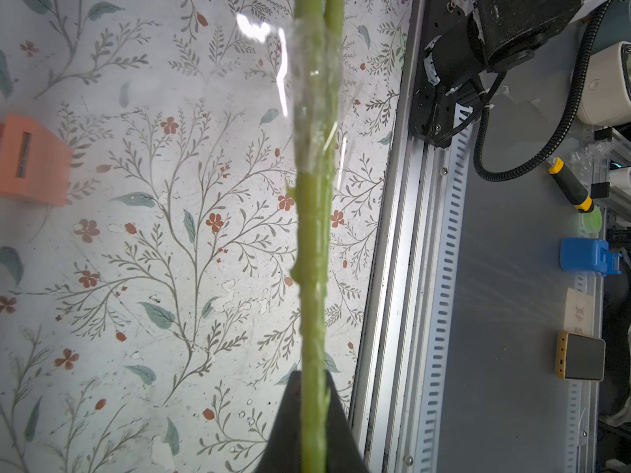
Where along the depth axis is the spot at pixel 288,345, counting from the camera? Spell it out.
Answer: Two hundred seventy-three millimetres.
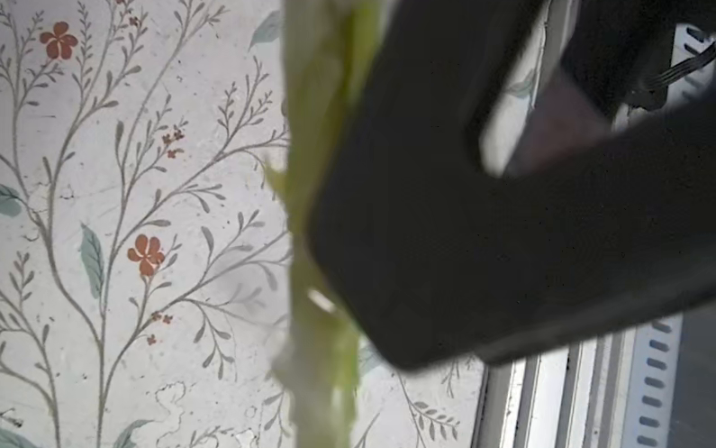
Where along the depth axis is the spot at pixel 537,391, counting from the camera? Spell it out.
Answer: Three hundred thirty-two millimetres.
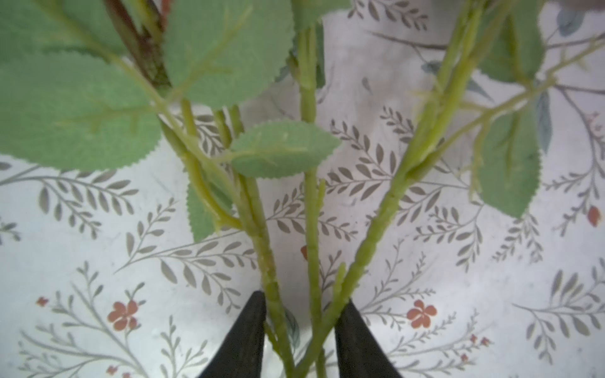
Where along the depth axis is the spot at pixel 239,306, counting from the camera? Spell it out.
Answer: Ninety-eight millimetres.
